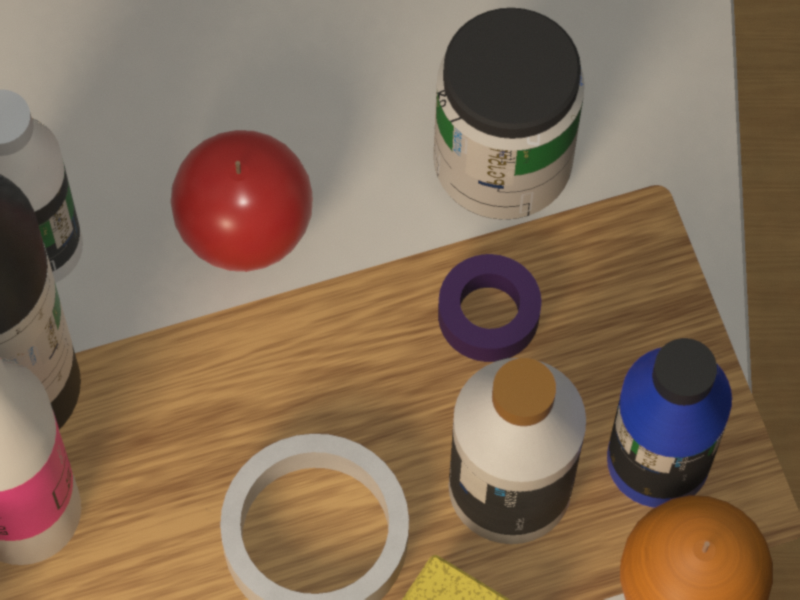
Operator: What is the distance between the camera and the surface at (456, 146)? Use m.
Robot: 1.35
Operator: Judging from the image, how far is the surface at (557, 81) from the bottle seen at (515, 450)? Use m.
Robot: 0.20
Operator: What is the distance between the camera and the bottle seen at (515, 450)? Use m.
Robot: 1.24
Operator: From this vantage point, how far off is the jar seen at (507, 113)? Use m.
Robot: 1.31
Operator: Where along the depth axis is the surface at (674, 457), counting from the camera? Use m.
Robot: 1.27
